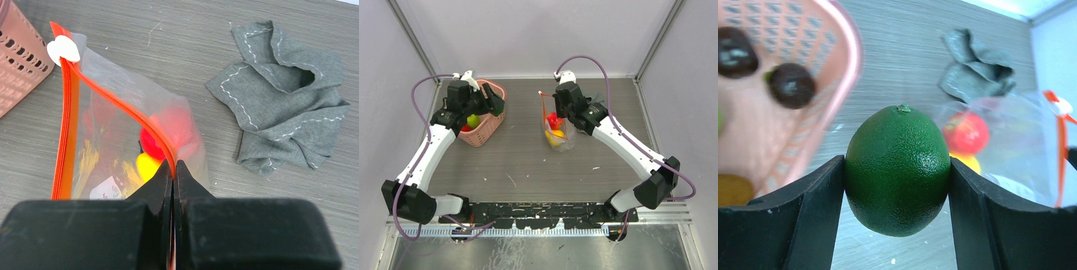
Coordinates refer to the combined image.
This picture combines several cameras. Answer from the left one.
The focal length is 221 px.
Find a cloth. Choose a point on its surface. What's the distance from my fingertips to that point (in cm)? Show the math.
Where the fingertips would meet: pixel (173, 164), depth ≈ 14.9 cm
Cloth: pixel (286, 107), depth ≈ 38.4 cm
Ahead = object depth - fingertip depth = 38.4 - 14.9 = 23.5 cm
Right of the fingertips ≈ 19.5 cm
Down from the fingertips ≈ -7.1 cm
Straight-line distance = sqrt(ahead^2 + right^2 + down^2) = sqrt(23.5^2 + 19.5^2 + (-7.1)^2) = 31.4 cm
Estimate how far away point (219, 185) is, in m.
0.396
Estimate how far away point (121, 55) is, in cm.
42.2
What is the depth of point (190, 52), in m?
0.425
